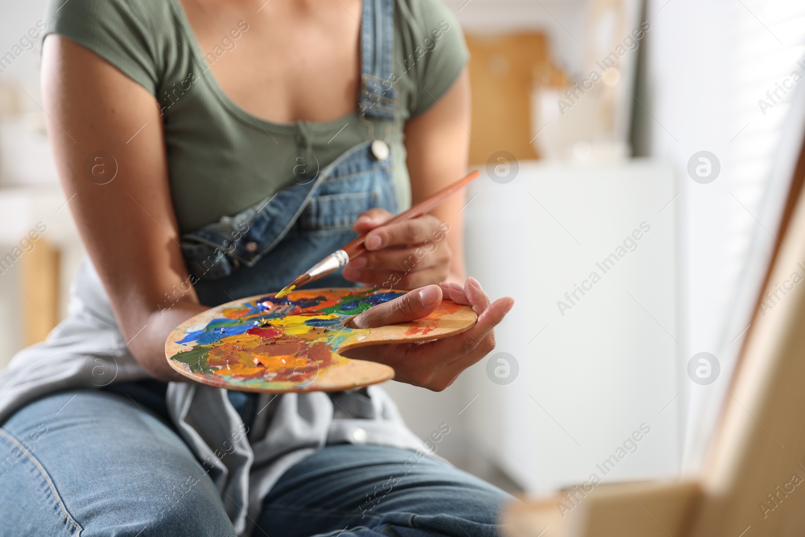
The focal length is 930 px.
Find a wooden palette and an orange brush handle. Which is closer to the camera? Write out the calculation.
Wooden palette: pixel (298, 341), depth ~ 72.7 cm
Orange brush handle: pixel (414, 212), depth ~ 90.1 cm
Compare the depths: 72.7 < 90.1
Answer: wooden palette
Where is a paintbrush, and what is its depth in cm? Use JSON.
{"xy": [361, 247], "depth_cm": 87.7}
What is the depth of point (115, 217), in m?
0.943
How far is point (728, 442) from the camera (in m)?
0.575
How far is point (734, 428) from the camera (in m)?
0.573
